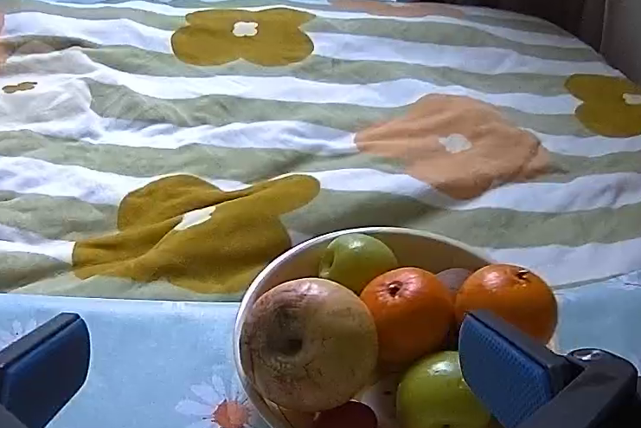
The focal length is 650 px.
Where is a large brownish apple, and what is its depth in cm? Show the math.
Pixel: (310, 346)
Edge pixels: (240, 345), (377, 345)
Apparent size = 377 - 240 = 137 px
Real size ≈ 7.1 cm
Depth = focal length · real size / apparent size = 650 · 7.1 / 137 = 33.7 cm
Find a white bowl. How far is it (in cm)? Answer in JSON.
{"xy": [415, 248], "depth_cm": 44.3}
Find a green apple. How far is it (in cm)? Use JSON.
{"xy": [439, 412], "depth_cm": 31.4}
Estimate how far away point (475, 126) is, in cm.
96.1
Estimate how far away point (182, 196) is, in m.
0.82
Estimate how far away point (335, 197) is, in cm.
78.6
